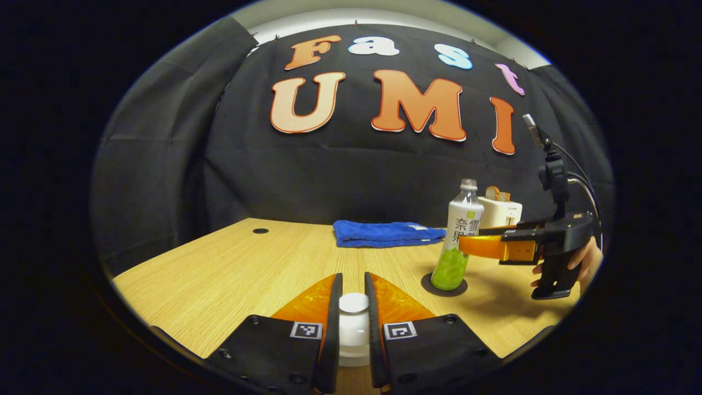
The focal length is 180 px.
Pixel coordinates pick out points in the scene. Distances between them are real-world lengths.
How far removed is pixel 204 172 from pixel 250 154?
1.026 feet

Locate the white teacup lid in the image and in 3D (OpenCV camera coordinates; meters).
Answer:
(354, 305), at (0.002, 0.081, 0.099)

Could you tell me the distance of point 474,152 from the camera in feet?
1.843

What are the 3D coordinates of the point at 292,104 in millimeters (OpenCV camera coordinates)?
(-256, -463, 620)

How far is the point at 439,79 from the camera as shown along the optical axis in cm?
52.3

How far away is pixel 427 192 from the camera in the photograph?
0.633 m

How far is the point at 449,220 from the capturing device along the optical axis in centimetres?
26.7

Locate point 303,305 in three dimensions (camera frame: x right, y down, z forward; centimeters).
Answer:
(-3.2, 7.9, 9.2)

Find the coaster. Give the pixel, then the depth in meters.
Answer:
(431, 288), 0.281 meters

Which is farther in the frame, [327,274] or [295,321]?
[327,274]

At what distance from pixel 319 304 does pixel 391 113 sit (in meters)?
0.686

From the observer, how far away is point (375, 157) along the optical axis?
623mm

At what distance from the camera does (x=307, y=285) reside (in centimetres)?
29.5

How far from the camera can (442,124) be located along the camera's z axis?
56.5cm

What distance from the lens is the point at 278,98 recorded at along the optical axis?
24.37 inches

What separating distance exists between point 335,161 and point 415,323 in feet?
2.065

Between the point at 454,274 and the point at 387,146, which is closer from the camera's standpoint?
the point at 454,274

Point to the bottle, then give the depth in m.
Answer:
(451, 265), 0.260 m

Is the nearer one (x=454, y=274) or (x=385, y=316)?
(x=385, y=316)

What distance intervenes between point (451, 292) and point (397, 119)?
0.639 meters
